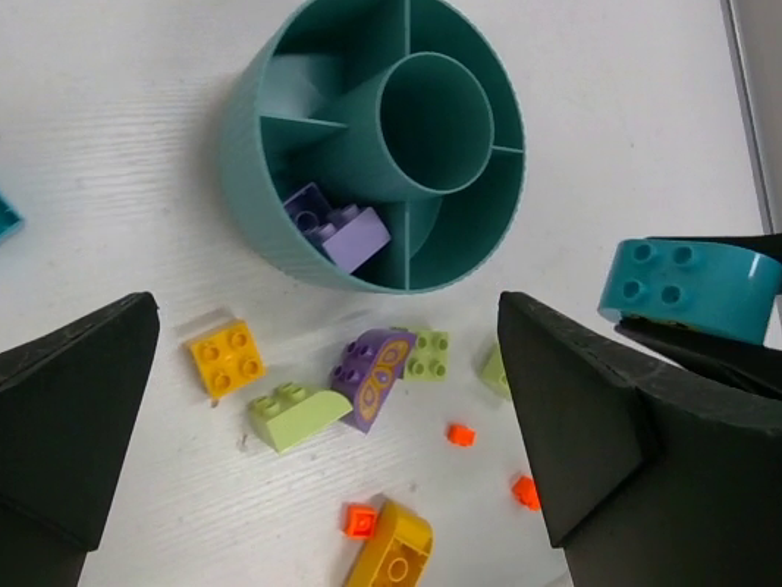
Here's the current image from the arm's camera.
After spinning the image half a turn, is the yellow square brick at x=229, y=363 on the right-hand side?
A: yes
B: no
A

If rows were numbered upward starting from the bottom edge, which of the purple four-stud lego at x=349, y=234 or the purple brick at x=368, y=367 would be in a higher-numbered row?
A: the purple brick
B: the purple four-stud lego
B

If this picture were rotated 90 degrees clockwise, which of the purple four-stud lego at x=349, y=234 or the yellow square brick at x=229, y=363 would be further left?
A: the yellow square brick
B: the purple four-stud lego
A

